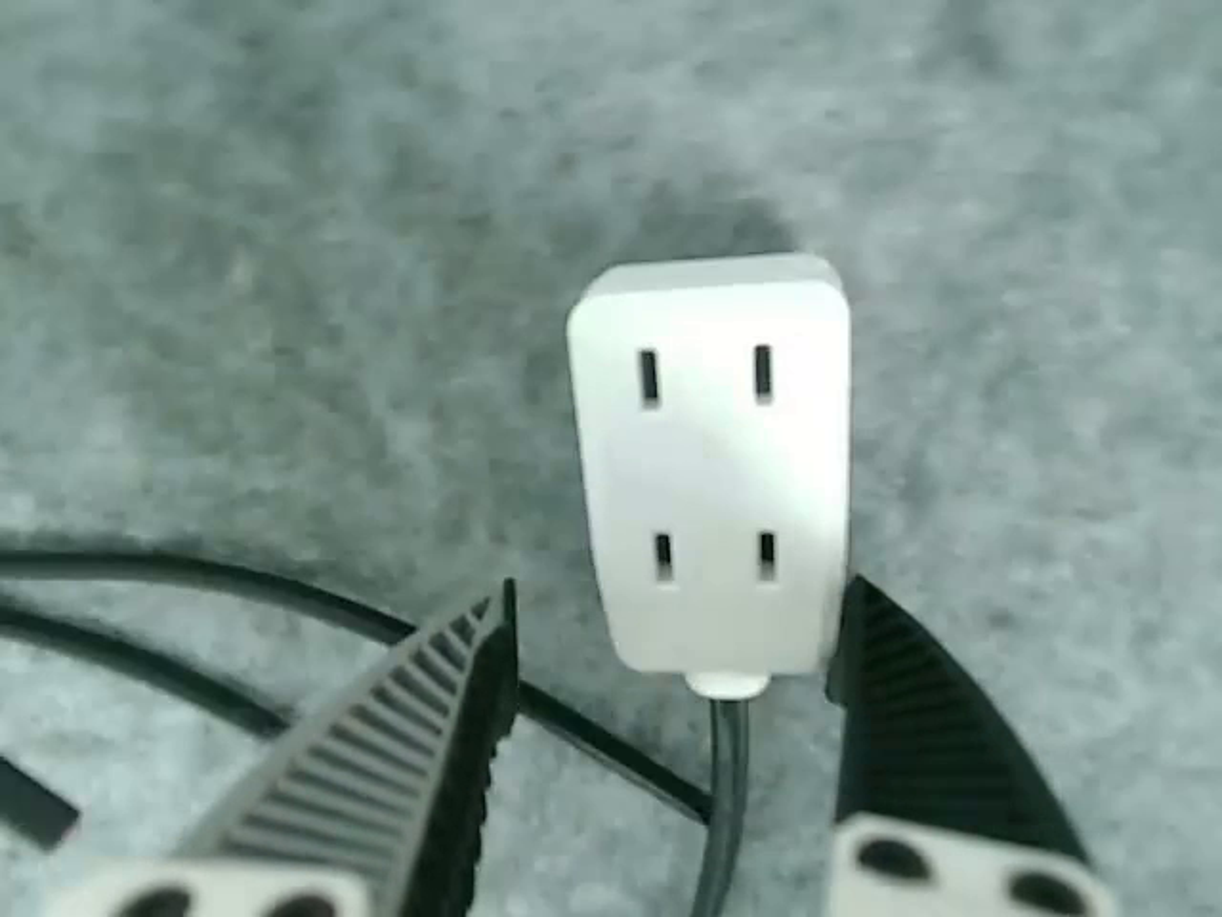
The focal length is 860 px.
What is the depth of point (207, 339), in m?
0.113
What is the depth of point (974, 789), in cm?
8.3
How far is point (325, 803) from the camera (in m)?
0.083
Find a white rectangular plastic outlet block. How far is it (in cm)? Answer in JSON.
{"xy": [711, 363], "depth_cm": 9.3}
